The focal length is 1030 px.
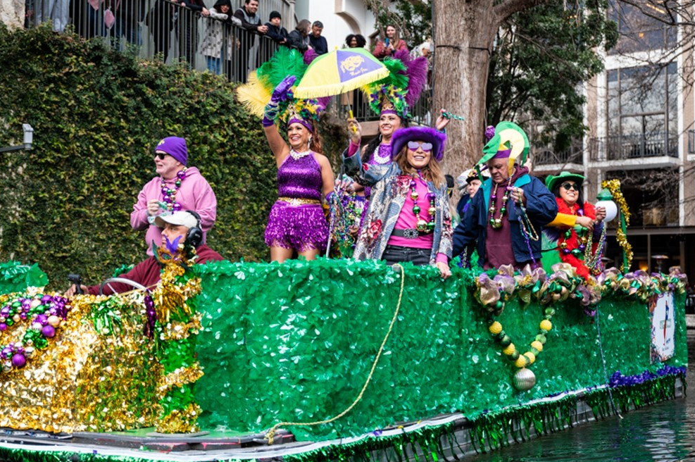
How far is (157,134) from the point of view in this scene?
540 inches

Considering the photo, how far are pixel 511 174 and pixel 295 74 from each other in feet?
6.85

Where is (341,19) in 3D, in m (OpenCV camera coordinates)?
(-0.21, -7.72, 37.40)

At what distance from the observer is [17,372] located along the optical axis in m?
6.01

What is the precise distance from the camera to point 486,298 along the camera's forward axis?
6.86m

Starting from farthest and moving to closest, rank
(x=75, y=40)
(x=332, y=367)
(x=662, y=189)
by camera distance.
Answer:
(x=662, y=189)
(x=75, y=40)
(x=332, y=367)

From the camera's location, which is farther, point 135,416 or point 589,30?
point 589,30

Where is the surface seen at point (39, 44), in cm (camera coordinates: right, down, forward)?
(-362, -219, 1215)

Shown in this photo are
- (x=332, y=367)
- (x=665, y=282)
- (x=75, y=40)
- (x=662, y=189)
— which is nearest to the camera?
(x=332, y=367)

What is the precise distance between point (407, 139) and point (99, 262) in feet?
21.3

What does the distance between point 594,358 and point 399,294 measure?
3.33m

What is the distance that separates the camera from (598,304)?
8.87 meters

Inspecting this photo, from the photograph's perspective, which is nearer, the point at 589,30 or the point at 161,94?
the point at 161,94

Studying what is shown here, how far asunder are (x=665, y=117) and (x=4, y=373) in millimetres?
35382

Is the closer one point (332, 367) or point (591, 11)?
point (332, 367)

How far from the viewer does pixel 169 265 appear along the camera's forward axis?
5.63 meters

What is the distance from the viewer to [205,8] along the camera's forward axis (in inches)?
586

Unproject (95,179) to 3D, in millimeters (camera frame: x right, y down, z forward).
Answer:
(-3108, -631, 12757)

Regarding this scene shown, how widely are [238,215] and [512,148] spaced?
7257 mm

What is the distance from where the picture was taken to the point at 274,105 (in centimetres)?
847

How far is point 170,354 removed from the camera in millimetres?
5671

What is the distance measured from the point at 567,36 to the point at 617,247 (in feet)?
50.3

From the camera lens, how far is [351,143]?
893 centimetres
